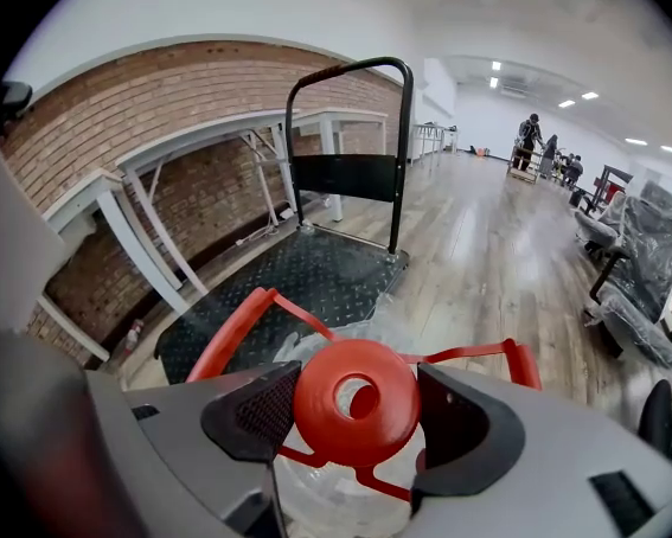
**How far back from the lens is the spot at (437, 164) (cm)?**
299.8 centimetres.

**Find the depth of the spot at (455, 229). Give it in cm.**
108.5 centimetres.

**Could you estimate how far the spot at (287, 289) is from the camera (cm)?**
60.8 centimetres.

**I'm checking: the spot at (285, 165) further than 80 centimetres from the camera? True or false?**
True.

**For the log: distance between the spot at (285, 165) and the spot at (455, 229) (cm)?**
138.1 centimetres.

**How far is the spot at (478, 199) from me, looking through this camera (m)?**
1.501 metres.

